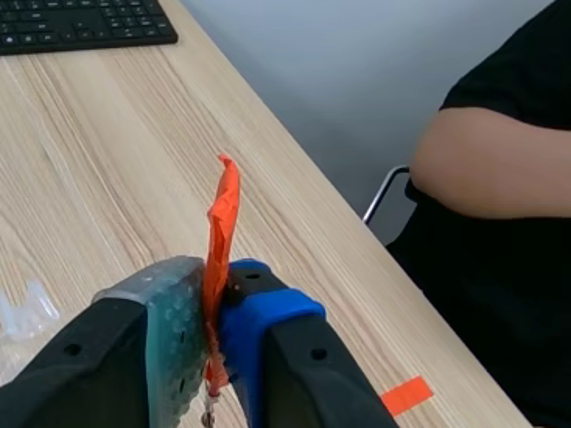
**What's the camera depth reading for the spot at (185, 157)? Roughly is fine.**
approximately 625 millimeters

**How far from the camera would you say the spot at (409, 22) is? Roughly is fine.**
approximately 851 millimeters

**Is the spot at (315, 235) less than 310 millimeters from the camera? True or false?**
false

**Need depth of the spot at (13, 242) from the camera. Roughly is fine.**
approximately 496 millimeters

